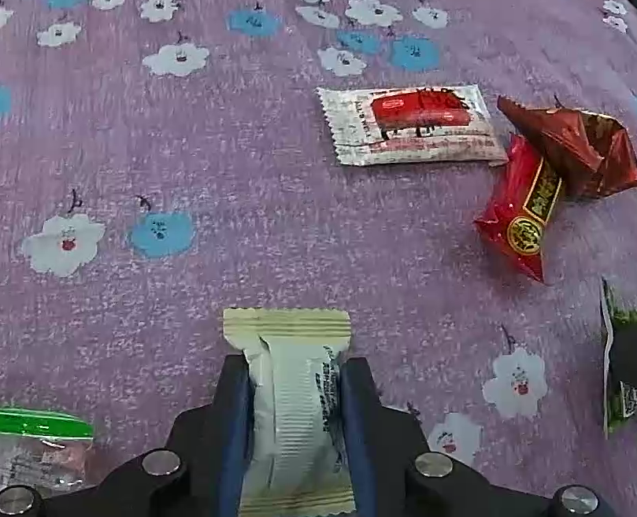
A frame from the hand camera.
[INFO] the spot at pixel (553,230) camera distance: 175 mm
[INFO] the spot at pixel (225,313) camera distance: 132 mm
[INFO] the spot at pixel (450,309) camera distance: 150 mm
